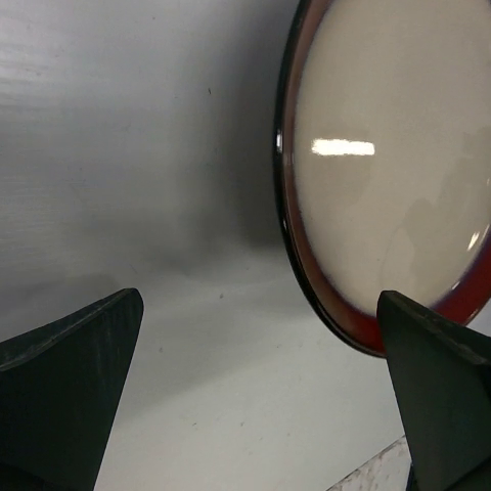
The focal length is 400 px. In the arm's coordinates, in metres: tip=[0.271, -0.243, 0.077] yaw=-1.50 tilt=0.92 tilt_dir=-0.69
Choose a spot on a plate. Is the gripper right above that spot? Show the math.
Plate: at (413, 102)
Spot straight below the gripper: (184, 264)
Error right in the image ≈ 0.105 m
Error up in the image ≈ 0.076 m
Image right, in the arm's axes = (cos(yaw), sin(yaw)) = (cos(-1.50), sin(-1.50)) = (0.071, -0.997)
Image up, in the arm's axes = (-sin(yaw), cos(yaw)) = (0.997, 0.071)
Move = error right · image right + error up · image up = 0.105 · (0.071, -0.997) + 0.076 · (0.997, 0.071) = (0.083, -0.099) m
Target = tip + move = (0.271, -0.243) + (0.083, -0.099) = (0.354, -0.342) m
Distance to move = √(0.083² + (-0.099)²) = 0.129 m
Lined up (within 0.02 m)? 0.129 ≥ 0.02, so no
